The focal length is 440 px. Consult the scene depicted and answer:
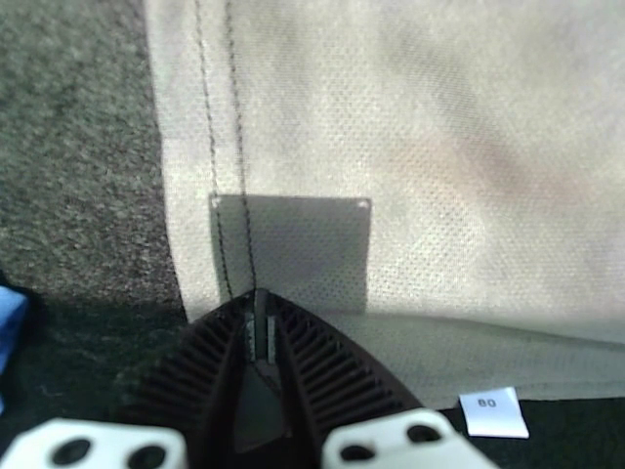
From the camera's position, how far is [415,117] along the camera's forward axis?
115 millimetres

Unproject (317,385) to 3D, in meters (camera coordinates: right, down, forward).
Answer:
(0.001, 0.032, 0.092)

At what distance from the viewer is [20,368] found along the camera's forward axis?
12.7 centimetres

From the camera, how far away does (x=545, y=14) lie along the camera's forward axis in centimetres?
11.3

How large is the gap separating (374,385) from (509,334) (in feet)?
0.217

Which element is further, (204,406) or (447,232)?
(447,232)

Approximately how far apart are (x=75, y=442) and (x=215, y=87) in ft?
0.261

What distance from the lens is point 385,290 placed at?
0.415 ft

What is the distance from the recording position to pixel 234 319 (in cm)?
11.3

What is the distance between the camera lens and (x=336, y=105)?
112 millimetres

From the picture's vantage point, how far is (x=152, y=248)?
0.120 meters

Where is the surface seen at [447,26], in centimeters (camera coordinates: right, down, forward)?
(3.4, -5.2, 11.1)

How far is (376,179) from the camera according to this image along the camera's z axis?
118mm

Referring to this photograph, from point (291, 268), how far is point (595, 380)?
107 mm

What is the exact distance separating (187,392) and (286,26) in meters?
0.086

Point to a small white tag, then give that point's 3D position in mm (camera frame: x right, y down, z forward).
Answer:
(491,410), at (57, 57, 141)

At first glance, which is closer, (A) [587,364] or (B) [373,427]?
(B) [373,427]
